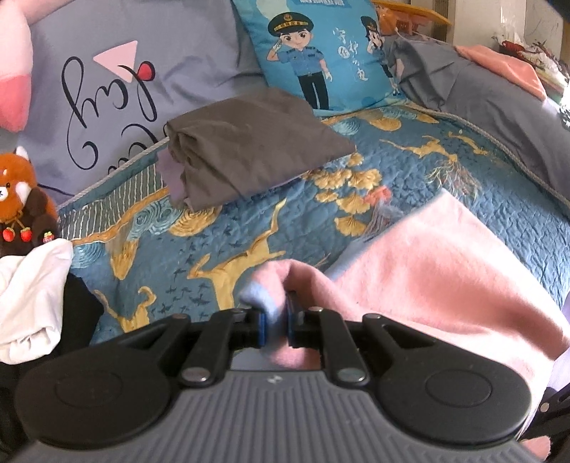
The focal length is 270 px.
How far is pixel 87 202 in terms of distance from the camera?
498mm

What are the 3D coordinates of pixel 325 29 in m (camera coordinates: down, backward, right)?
(-0.473, -0.471, 0.121)

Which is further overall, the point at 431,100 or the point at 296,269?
the point at 431,100

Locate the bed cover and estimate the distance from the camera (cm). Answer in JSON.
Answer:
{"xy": [249, 228], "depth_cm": 35.4}

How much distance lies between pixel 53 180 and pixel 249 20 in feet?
1.939

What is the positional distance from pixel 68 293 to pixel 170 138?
0.300 metres

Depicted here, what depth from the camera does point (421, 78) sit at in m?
0.546

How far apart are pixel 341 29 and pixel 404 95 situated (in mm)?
261

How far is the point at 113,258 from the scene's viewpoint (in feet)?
1.226

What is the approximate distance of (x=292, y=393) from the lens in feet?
0.175

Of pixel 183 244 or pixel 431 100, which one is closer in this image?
pixel 183 244

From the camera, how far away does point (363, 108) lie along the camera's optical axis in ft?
1.837

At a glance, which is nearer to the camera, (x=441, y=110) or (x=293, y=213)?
(x=293, y=213)

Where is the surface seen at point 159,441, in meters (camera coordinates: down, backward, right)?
(0.041, -0.036, -0.023)

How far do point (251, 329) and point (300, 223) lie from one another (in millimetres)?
260

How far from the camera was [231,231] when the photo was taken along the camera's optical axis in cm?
35.5

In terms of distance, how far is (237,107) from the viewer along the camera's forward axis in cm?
39.8

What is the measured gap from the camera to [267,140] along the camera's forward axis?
1.122 ft
